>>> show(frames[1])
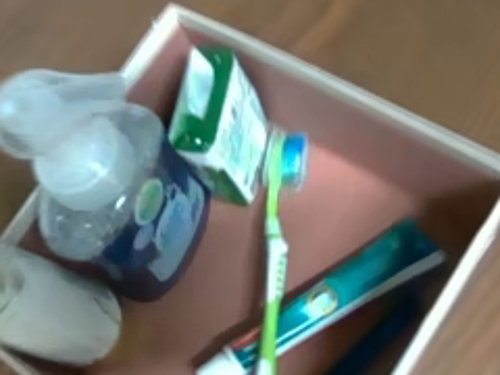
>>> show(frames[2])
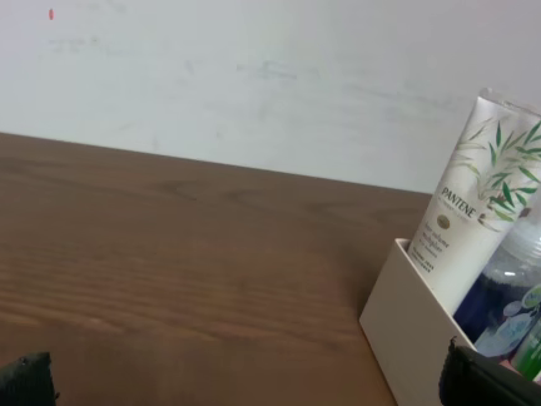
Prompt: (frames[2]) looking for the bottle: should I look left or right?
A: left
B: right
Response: B: right

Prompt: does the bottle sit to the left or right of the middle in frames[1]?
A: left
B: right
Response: A: left

